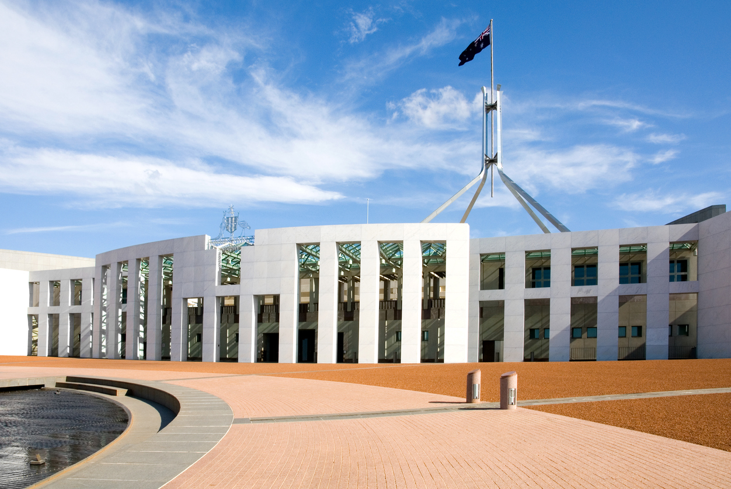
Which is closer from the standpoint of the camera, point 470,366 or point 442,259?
point 470,366

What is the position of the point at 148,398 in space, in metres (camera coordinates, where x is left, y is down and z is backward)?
(6.96, 4.94, -18.59)

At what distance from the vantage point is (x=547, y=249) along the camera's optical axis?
40312 millimetres

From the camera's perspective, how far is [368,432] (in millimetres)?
10625

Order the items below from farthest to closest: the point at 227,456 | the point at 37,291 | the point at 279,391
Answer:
the point at 37,291 > the point at 279,391 > the point at 227,456

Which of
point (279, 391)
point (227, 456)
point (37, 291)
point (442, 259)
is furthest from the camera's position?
point (37, 291)

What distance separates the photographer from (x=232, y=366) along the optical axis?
34.8 meters

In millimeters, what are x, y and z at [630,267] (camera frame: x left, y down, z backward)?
(-20344, 1772, -44500)

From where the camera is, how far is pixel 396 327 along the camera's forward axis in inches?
2009

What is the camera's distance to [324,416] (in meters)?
12.5

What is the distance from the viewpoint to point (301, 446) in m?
9.34

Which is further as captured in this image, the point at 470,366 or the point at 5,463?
the point at 470,366

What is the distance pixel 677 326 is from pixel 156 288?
39.6m

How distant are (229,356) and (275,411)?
45875mm

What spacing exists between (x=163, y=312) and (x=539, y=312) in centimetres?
3588

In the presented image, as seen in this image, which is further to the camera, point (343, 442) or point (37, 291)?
point (37, 291)

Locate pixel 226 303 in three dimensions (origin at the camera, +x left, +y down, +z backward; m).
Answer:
(16.21, 6.83, -67.44)

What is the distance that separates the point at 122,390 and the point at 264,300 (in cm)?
4123

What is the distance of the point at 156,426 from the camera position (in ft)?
43.4

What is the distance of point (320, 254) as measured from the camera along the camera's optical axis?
39781 mm

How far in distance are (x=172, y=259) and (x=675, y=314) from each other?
130 feet

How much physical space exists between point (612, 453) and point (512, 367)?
20.3 meters

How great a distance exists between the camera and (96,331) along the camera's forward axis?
52.1 meters
